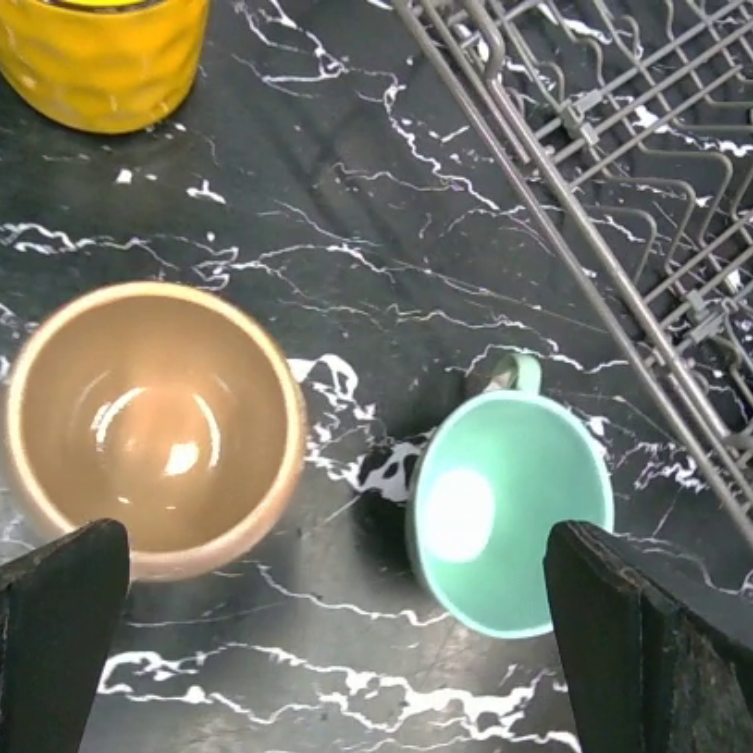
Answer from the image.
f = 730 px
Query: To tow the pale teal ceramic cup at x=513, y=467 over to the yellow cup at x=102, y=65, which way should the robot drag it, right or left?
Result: left
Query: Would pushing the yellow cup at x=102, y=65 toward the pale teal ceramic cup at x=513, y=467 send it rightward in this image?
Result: yes
